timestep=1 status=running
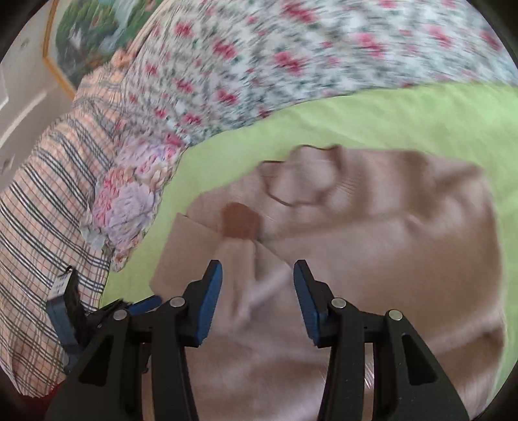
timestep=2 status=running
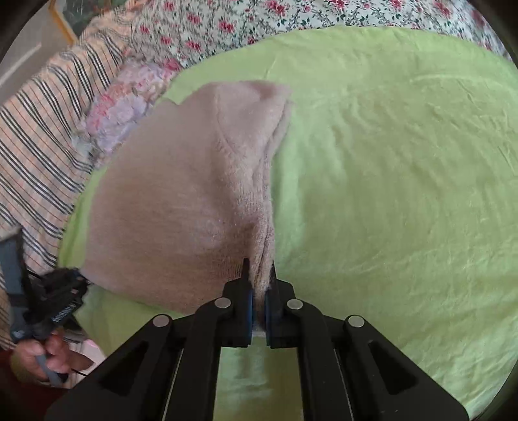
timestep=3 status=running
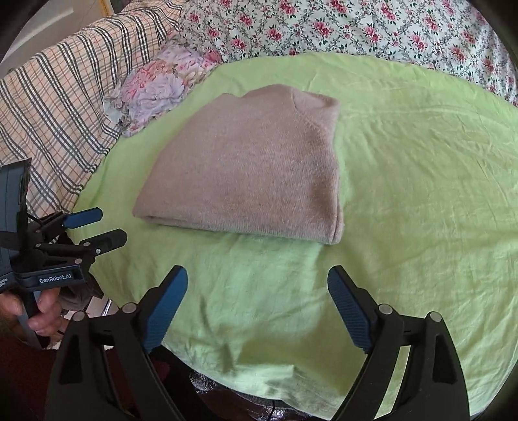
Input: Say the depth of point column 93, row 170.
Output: Approximately 15.9 in.
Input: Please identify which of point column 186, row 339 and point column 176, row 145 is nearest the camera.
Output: Point column 186, row 339.
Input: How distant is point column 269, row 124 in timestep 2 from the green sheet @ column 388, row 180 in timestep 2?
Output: Approximately 4.3 in.
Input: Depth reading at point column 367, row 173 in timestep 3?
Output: Approximately 8.2 in.
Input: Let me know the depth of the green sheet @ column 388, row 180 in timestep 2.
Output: Approximately 4.9 in.
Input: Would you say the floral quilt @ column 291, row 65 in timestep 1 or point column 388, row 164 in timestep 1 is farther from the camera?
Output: The floral quilt @ column 291, row 65 in timestep 1.
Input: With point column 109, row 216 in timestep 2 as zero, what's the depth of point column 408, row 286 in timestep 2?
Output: Approximately -3.4 in.
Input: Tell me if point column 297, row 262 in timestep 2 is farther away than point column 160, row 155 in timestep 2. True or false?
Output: False.
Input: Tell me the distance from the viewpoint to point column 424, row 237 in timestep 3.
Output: Approximately 5.1 in.
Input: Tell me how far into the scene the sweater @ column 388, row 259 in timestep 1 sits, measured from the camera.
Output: Approximately 5.9 in.
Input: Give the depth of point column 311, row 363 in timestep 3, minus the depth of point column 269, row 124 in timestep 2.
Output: -2.0 in.
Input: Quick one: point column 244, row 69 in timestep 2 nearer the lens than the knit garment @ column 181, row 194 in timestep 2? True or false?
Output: False.
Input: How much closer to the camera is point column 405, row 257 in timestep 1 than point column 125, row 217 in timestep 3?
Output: 4.8 in.
